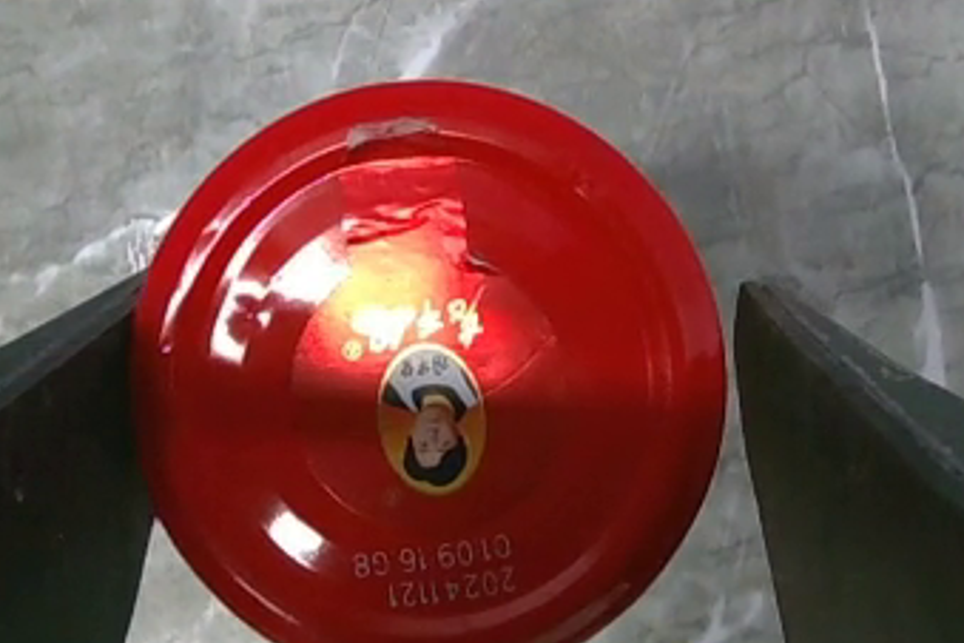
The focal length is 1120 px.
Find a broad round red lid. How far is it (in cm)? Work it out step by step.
Pixel: (433, 362)
Opposite edges: (137, 384), (723, 384)
Apparent span = 723 - 137 = 586 px
Real span ~ 6.3 cm
Depth = focal length * real span / apparent span = 1120 * 6.3 / 586 = 12.0 cm
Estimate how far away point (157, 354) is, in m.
0.120
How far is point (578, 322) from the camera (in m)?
0.117
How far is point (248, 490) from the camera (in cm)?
11.8
